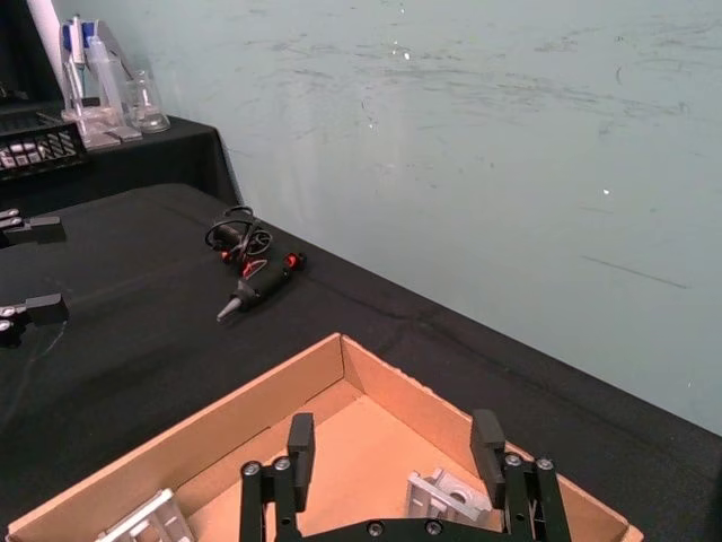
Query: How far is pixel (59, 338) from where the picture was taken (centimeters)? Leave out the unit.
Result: 39.3
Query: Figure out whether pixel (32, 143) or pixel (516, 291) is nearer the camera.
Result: pixel (516, 291)
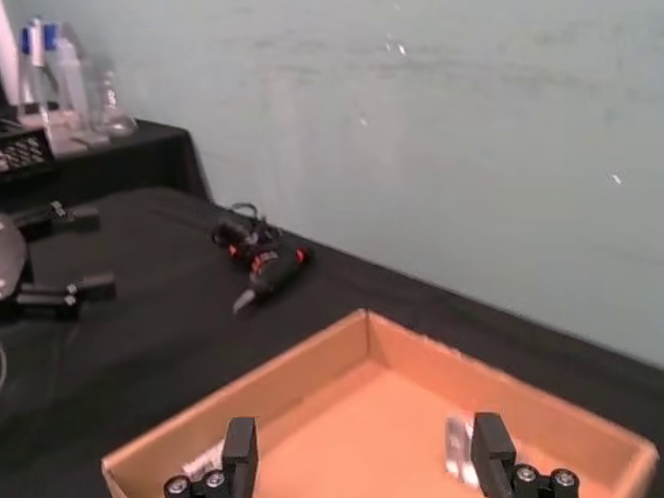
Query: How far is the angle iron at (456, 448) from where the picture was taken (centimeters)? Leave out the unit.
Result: 30.0
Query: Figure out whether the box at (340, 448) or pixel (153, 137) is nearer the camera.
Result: box at (340, 448)
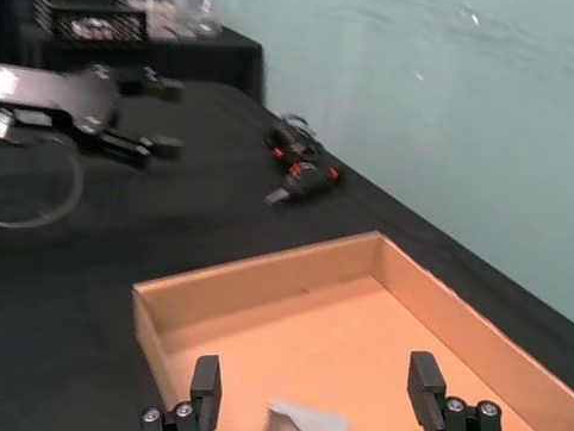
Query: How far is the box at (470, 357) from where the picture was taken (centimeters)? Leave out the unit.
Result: 32.9
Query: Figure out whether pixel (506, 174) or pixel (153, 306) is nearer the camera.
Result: pixel (153, 306)
